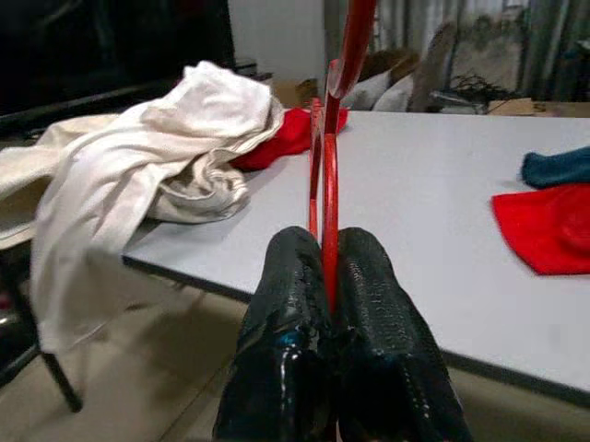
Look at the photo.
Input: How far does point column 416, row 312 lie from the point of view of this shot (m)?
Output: approx. 0.07 metres
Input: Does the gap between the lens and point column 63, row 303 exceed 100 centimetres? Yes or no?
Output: no
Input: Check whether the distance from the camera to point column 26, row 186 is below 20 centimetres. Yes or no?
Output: no
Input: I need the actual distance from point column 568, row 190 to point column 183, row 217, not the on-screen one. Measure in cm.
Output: approx. 43 centimetres
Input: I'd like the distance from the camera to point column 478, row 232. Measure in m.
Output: approx. 0.38 metres
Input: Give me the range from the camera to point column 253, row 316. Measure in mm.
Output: approx. 65 millimetres
